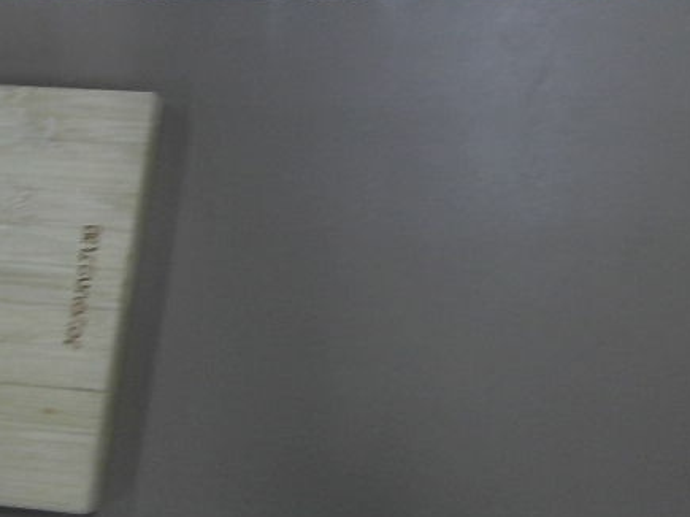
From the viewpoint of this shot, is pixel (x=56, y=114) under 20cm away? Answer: No
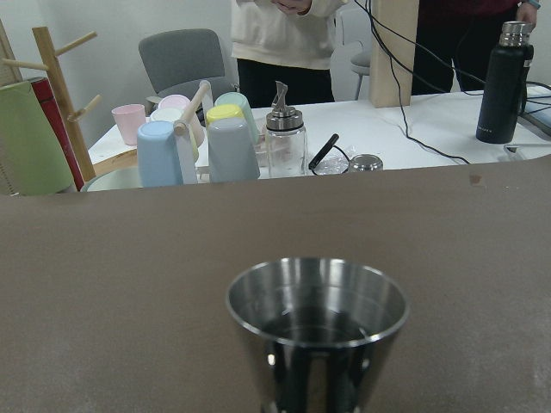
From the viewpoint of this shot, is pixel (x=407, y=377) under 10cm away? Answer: No
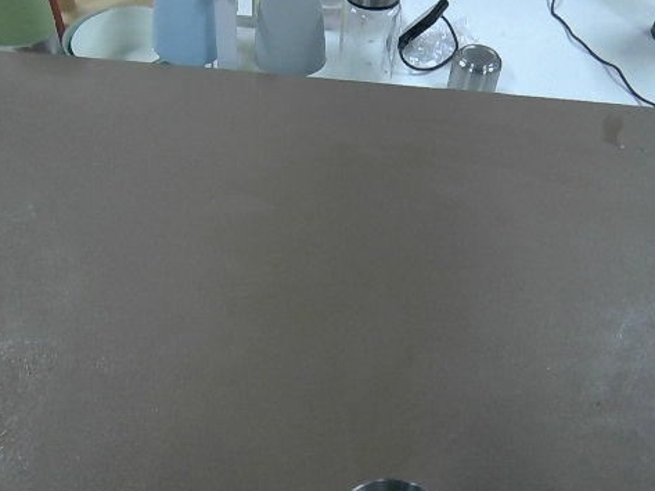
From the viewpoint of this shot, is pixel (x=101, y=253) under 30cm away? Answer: No
